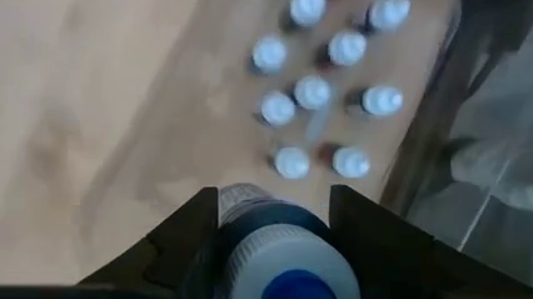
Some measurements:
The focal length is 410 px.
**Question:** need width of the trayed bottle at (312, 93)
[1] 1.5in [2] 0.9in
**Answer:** [2] 0.9in

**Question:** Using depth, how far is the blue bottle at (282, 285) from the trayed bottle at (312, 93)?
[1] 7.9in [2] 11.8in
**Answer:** [1] 7.9in

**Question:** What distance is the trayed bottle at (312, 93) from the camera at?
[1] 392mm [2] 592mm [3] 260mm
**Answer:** [3] 260mm

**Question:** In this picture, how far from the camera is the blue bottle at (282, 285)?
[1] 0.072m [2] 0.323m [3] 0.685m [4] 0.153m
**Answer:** [1] 0.072m

